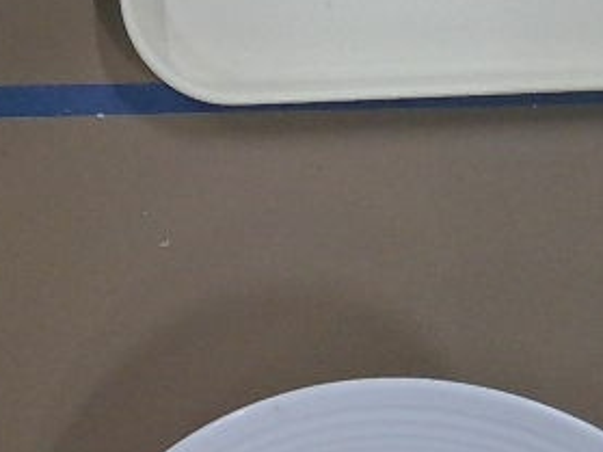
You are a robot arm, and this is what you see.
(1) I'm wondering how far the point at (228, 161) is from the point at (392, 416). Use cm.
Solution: 10 cm
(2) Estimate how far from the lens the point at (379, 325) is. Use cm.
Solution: 34 cm
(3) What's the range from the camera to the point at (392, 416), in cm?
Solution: 30 cm
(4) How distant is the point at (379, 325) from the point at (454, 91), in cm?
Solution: 8 cm
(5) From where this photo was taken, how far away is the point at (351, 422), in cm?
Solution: 30 cm
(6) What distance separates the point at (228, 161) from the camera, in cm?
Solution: 33 cm
